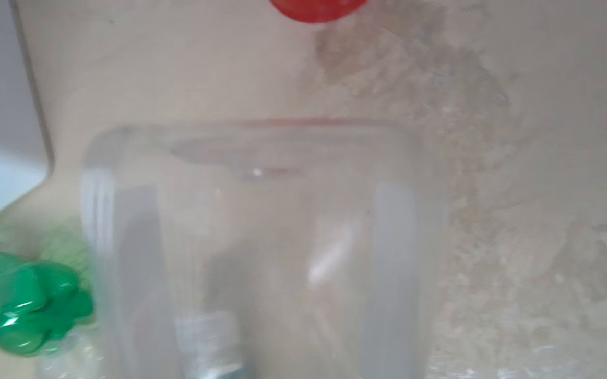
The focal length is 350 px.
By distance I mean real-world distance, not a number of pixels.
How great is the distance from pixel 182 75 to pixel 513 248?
9.64 inches

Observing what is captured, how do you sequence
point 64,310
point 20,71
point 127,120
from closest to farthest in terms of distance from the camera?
point 64,310 → point 127,120 → point 20,71

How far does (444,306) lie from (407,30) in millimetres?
158

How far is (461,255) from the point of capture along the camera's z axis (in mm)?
204

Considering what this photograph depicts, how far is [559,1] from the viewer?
224mm

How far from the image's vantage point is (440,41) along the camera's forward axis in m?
0.234

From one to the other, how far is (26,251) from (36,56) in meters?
0.168

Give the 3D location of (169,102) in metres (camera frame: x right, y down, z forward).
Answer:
(-0.104, -0.061, 0.270)

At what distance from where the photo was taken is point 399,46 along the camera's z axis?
0.239 m

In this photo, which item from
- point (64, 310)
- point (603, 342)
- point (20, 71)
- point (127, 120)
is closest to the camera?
point (603, 342)

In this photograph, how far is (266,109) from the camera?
9.87 inches

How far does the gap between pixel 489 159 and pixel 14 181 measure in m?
0.337

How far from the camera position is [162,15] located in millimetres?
290

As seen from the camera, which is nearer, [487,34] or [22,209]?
[487,34]

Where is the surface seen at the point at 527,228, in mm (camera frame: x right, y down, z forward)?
(119, 21, 200)

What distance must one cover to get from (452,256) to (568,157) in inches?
2.96

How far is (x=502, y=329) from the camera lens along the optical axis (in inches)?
7.52

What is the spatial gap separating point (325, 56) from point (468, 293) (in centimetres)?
16.4

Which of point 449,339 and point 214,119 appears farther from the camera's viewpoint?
point 214,119

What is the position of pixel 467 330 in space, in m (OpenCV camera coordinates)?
(0.088, 0.073, 0.194)

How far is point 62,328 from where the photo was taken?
0.209 meters

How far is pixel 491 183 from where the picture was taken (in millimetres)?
209
